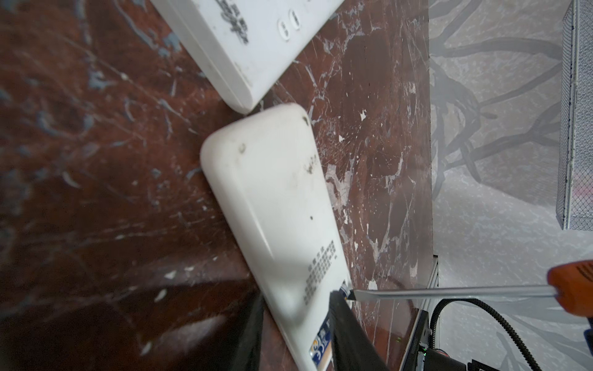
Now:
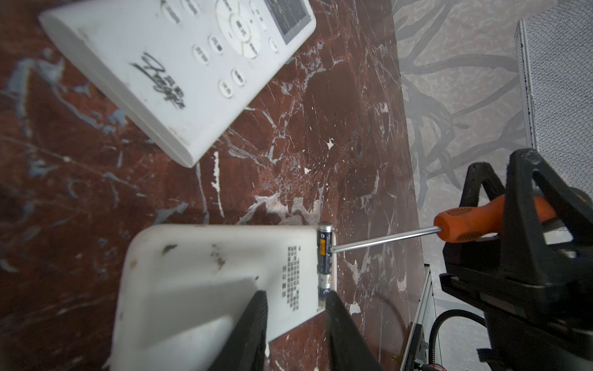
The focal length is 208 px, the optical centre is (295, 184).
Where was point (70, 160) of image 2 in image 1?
[127, 78]
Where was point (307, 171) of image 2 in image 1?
[341, 139]
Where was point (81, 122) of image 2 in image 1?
[138, 39]
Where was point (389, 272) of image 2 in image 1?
[404, 256]
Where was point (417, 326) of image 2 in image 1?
[423, 312]
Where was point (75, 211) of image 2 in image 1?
[132, 134]
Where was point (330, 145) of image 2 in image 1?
[363, 116]
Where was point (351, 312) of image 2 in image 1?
[369, 288]
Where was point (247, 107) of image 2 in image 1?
[295, 57]
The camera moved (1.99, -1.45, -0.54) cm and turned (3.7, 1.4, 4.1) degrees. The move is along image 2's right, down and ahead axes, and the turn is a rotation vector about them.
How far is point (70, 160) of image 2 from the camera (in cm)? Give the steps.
Same point in image 1: (127, 78)
Lens distortion: small, but non-square pixels can throw off triangulation
Estimated depth: about 6.8 cm
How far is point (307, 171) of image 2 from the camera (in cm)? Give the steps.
Same point in image 1: (341, 139)
Lens distortion: small
With the camera's turn undone = (341, 139) rotated by (-3.7, -1.4, -4.1) degrees = (332, 150)
Disparity in x = 332 - 307 = 25 px
Pixels from centre = 332 - 295 = 37 px
Depth = (focal length * move right - pixels from centre * move ahead) / disparity = (208 * 1.99 - 37 * (-0.54)) / 25 = (413.92 - (-19.98)) / 25 = 433.9 / 25 = 17.4 cm
